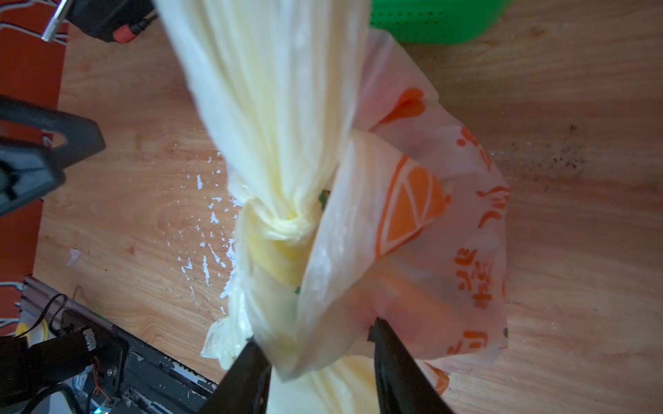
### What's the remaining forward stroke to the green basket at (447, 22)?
About 0.147 metres.

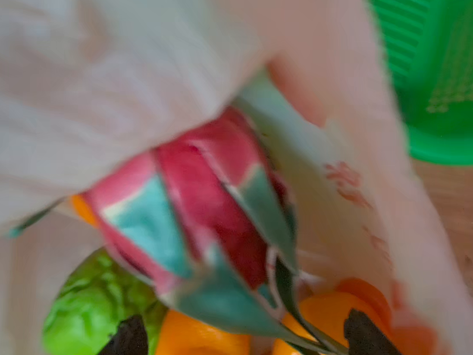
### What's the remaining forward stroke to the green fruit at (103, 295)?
About 0.051 metres.

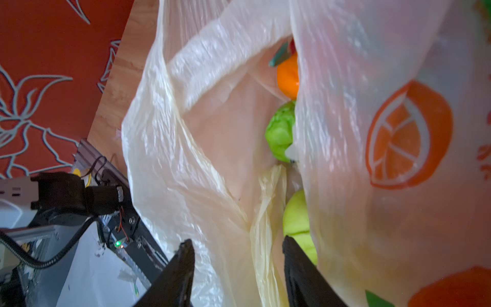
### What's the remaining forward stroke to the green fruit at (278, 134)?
About 0.114 metres.

